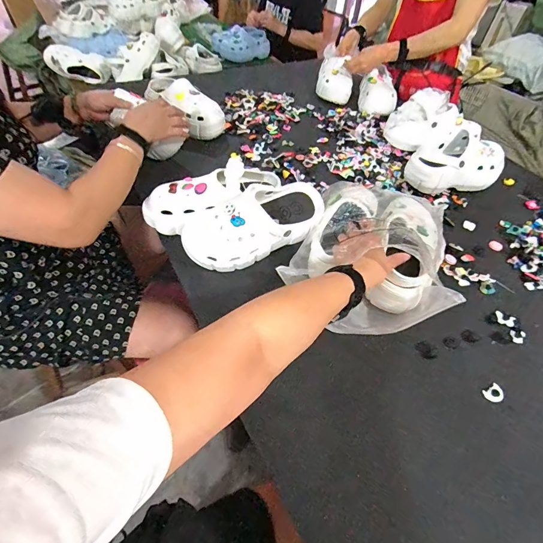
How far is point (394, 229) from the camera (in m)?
0.54
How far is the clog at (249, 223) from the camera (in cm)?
59.3
